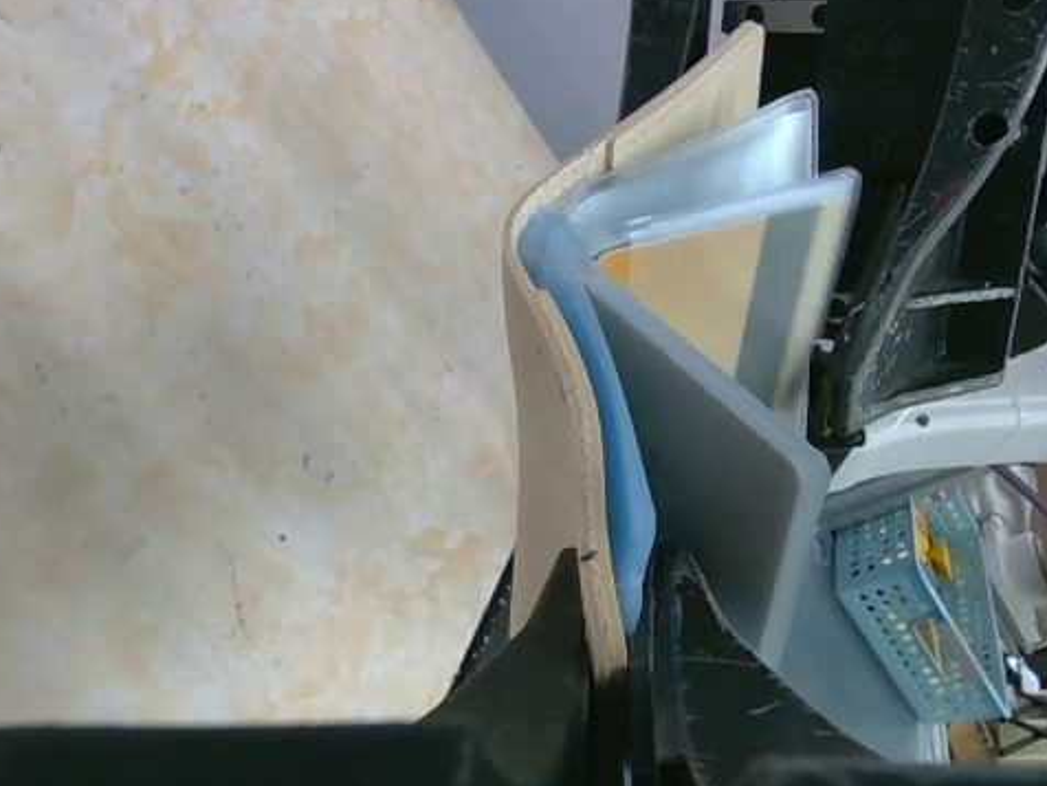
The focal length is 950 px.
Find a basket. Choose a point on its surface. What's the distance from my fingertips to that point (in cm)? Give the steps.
Where the fingertips would meet: at (631, 566), depth ≈ 14.9 cm
Basket: at (909, 553), depth ≈ 84.0 cm
Forward = object depth - fingertip depth = 84.0 - 14.9 = 69.1 cm
Right of the fingertips ≈ 24.6 cm
Down from the fingertips ≈ 7.9 cm
Distance = sqrt(forward^2 + right^2 + down^2) = sqrt(69.1^2 + 24.6^2 + 7.9^2) = 73.8 cm
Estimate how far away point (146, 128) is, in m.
0.379
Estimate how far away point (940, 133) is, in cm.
21.9
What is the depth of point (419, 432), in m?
0.455
